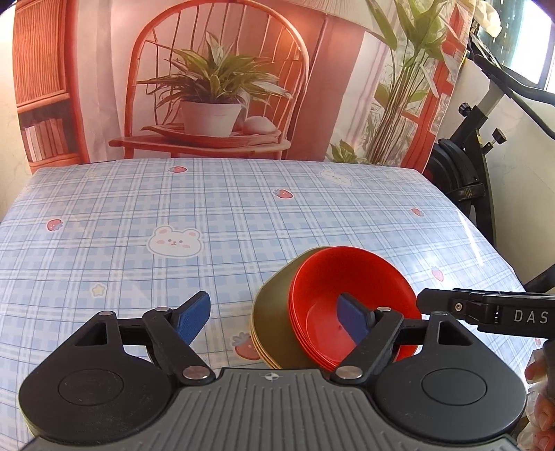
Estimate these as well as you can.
The olive-yellow plates at (x=274, y=319) and point (x=81, y=166) are 46.3 centimetres apart.
A straight line from point (x=109, y=52) to point (x=378, y=345) would be 64.1 centimetres long.
The distance between the camera and the olive-yellow plates at (x=274, y=319) comes out to 18.8 centimetres.
